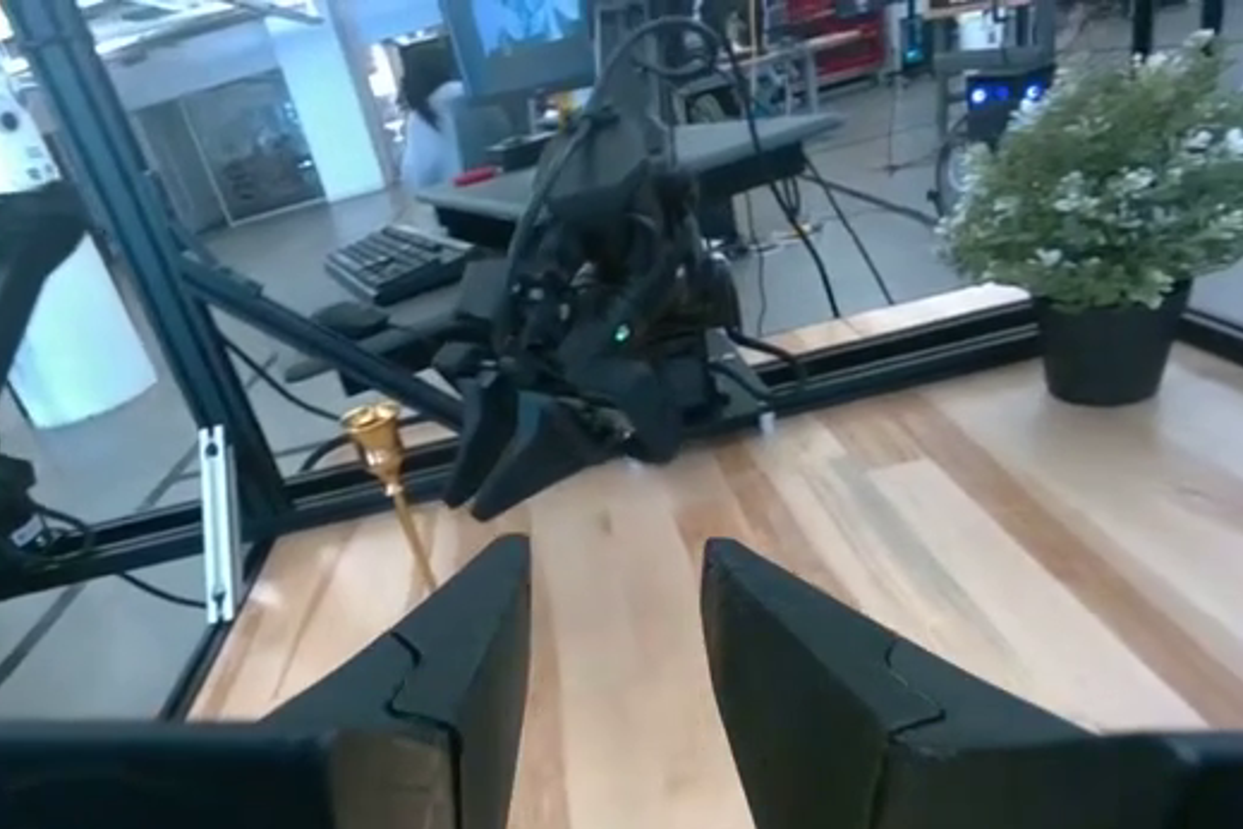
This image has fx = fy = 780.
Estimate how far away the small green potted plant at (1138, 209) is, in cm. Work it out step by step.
Physical size ≈ 13.2 cm
Endpoints: (1036, 102), (1200, 273)
Size in the image = √((1200 - 1036)² + (273 - 102)²) = 237 px
Distance from the camera = focal length · physical size / size in the image = 780 · 13.2 / 237 = 43.4 cm
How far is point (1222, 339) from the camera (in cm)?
53.0
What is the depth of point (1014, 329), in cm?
60.3
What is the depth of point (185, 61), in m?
4.124
